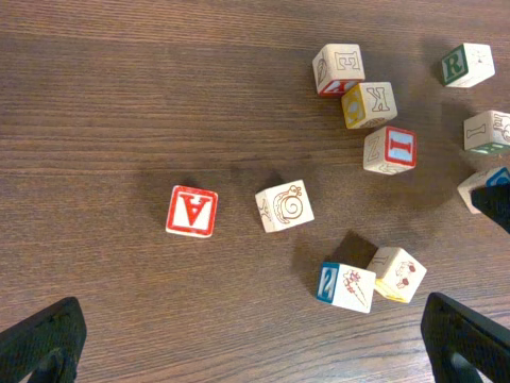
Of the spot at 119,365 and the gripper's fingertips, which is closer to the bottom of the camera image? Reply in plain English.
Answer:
The spot at 119,365 is nearer the bottom of the camera image than the gripper's fingertips.
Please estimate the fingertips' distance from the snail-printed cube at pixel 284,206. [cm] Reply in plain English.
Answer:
It's 15.2 centimetres.
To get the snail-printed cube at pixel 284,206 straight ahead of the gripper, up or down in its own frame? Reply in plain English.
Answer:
Move down.
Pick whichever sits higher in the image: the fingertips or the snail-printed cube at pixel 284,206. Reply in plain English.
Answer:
In the image, the snail-printed cube at pixel 284,206 appears higher than the fingertips.
